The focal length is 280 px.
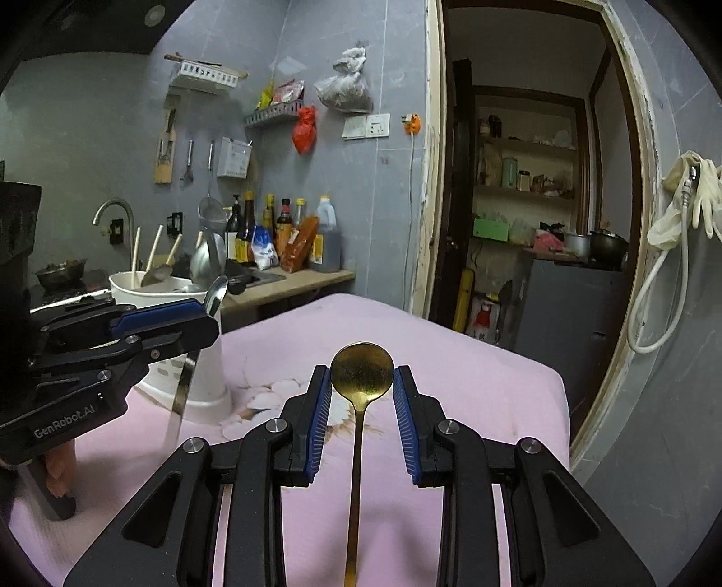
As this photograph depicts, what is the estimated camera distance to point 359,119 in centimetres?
80.0

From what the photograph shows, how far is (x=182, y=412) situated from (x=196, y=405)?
0.359 feet

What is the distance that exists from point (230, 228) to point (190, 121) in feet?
1.559

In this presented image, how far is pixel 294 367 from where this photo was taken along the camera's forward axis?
13.56 inches

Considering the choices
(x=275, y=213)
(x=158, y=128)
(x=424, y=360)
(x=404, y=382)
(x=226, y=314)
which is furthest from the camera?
(x=275, y=213)

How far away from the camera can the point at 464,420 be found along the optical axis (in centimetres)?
25.6

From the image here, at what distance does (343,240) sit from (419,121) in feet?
1.587

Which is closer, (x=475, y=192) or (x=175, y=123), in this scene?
(x=175, y=123)

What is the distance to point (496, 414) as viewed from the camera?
26.2 centimetres

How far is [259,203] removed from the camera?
1.110 m

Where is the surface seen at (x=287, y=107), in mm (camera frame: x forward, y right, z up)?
(835, -265, 731)

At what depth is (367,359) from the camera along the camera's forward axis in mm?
126

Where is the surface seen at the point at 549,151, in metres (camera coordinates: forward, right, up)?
(1.442, 1.398, 1.088)

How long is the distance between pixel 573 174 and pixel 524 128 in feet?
1.667

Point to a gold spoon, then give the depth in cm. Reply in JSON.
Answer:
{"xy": [362, 375], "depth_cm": 12.3}

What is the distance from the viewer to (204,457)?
0.201 feet

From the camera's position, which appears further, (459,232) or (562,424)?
(459,232)

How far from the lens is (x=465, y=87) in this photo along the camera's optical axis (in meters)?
1.239
